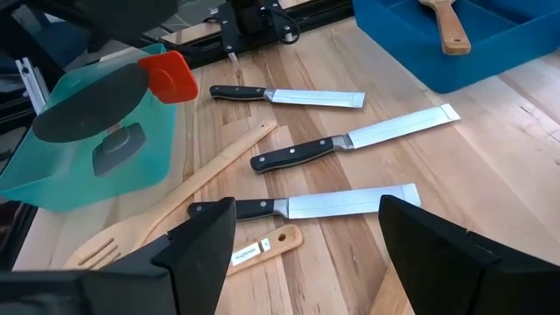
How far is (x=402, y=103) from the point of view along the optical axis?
0.36 metres

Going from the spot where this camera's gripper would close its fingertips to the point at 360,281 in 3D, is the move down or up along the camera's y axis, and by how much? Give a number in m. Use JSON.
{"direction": "down", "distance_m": 0.088}

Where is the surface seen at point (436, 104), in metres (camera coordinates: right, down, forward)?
(0.184, -0.064, 0.345)

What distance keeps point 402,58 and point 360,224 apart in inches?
10.06

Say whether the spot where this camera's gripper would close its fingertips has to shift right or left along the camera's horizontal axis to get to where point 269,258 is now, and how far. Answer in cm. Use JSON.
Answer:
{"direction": "left", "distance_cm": 2.6}

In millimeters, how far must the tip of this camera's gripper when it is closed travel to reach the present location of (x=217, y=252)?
41

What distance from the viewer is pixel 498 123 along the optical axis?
30.8cm

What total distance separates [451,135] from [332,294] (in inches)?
8.44

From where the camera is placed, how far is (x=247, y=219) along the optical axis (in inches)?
11.61

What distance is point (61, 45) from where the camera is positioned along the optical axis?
166.4cm

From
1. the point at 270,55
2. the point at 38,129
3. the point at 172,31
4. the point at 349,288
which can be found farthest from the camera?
the point at 172,31

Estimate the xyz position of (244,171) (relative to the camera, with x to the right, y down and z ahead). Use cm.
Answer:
(-5.0, 1.7, 34.6)

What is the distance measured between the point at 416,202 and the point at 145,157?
11.74 inches

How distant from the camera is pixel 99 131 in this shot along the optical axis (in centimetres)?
31.1

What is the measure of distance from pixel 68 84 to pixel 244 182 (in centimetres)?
38.5

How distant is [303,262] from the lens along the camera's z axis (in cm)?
26.1

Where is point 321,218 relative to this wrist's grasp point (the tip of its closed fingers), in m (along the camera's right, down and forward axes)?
(0.025, 0.043, 0.176)

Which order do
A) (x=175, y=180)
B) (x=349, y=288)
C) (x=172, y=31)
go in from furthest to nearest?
(x=172, y=31) → (x=175, y=180) → (x=349, y=288)

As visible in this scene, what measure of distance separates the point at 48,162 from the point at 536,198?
59.5cm

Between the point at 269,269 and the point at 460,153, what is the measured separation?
0.750 feet

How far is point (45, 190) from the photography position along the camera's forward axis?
1.092 feet

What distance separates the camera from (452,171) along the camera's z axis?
0.28m

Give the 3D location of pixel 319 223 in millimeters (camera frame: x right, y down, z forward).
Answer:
(34, 66, 281)

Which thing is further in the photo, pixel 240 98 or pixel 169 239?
pixel 240 98

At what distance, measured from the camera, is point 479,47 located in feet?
1.04

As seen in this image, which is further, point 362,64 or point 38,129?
point 362,64

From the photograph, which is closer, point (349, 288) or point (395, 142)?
point (349, 288)
